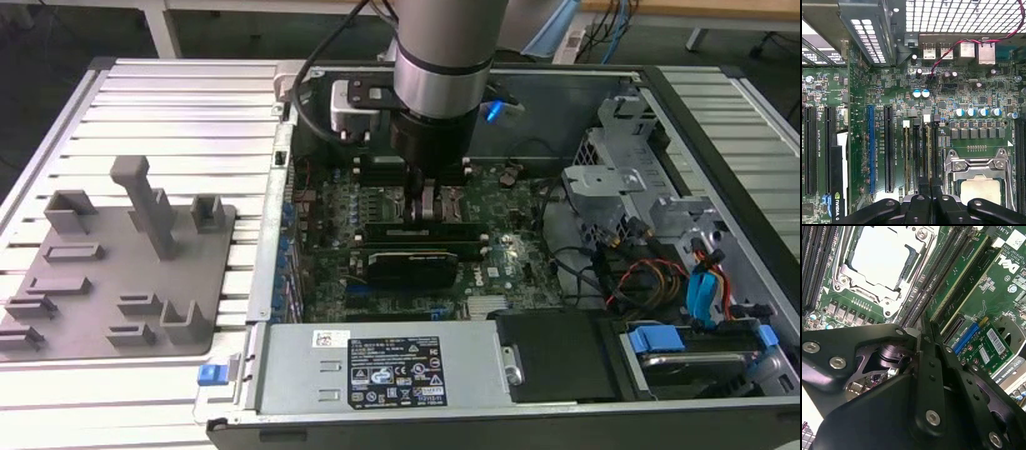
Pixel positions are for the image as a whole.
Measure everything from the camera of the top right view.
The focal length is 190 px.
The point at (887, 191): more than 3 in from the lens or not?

yep

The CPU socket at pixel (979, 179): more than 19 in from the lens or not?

nope

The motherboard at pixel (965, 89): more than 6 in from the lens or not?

yep

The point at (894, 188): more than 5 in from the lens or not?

yep

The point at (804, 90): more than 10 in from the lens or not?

nope

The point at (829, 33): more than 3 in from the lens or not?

yep

